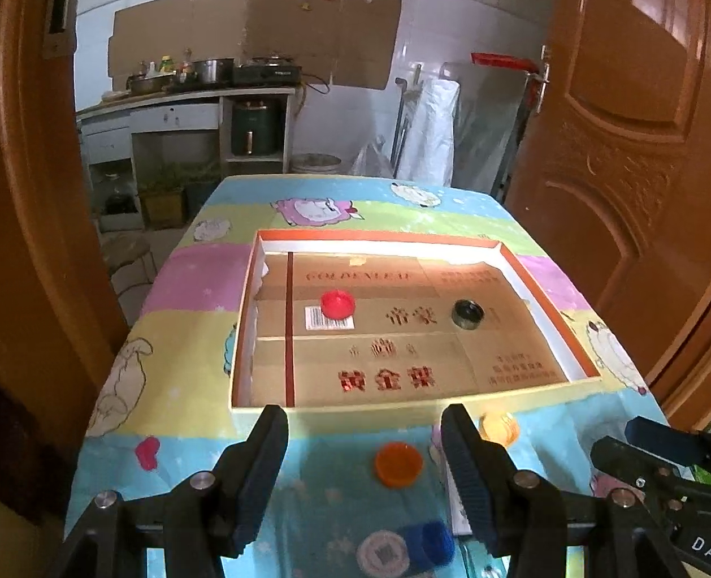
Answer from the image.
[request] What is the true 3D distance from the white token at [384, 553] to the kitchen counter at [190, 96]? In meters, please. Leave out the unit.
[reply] 1.716
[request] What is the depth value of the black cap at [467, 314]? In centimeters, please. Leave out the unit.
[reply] 31.3
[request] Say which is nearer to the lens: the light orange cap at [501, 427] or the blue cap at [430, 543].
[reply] blue cap
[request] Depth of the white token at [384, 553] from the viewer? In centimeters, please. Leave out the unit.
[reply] 14.8
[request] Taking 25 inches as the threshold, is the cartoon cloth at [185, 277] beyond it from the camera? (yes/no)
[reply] no
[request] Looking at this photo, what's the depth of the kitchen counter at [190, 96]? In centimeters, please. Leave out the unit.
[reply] 128.5
